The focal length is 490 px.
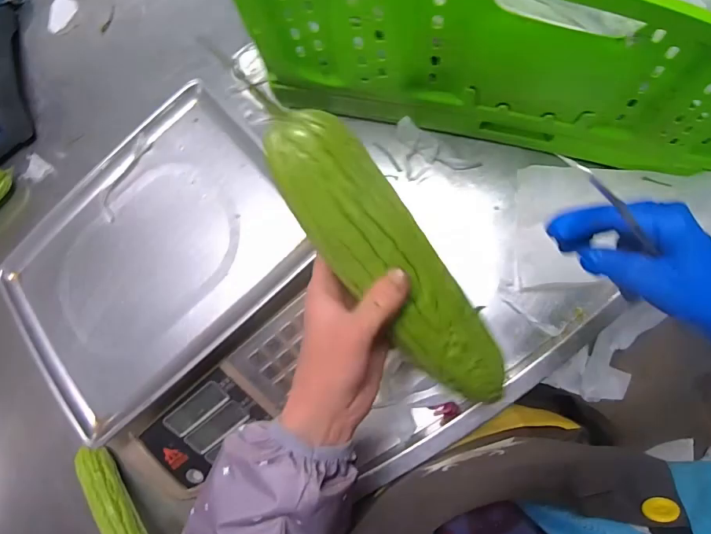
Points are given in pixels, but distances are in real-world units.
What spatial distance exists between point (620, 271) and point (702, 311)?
65 millimetres

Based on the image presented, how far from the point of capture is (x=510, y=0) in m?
0.381

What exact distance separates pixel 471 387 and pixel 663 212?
180 millimetres

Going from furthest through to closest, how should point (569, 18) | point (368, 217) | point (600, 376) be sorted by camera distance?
1. point (600, 376)
2. point (569, 18)
3. point (368, 217)

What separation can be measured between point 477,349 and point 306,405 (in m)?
0.121

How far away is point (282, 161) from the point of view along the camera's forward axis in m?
0.248

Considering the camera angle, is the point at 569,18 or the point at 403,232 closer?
the point at 403,232

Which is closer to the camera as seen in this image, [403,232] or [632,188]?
[403,232]

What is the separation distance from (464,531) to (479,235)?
0.346 meters

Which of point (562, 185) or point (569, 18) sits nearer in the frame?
point (569, 18)

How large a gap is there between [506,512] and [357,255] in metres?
0.182

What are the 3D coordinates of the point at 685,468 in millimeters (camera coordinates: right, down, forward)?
(220, 142, 249)

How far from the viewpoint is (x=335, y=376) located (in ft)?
0.927

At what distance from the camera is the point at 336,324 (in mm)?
288

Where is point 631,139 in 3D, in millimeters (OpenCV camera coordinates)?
(308, -130, 462)

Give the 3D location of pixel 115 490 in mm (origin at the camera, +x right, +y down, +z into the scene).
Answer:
(-268, 267, 469)

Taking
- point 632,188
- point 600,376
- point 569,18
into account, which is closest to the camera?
point 569,18

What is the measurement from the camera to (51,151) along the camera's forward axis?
62.4cm

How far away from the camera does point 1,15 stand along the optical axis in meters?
0.590

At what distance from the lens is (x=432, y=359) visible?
31.7 centimetres

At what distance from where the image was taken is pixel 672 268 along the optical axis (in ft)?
0.832

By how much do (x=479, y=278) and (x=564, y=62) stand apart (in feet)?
0.812

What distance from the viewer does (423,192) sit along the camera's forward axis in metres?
0.544
